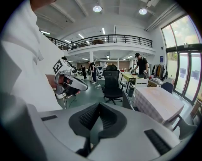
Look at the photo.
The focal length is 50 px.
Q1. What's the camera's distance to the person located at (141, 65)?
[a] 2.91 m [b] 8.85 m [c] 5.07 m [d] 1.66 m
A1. d

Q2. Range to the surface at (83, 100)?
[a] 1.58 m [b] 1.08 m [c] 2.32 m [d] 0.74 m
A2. a

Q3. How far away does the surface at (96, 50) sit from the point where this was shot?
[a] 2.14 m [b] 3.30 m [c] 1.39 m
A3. b

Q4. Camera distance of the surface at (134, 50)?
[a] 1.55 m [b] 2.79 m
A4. b

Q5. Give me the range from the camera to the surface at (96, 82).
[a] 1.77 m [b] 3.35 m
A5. b

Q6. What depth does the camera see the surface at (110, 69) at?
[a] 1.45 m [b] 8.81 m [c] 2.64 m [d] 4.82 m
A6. a

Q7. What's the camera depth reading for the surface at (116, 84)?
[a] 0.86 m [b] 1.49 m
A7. b

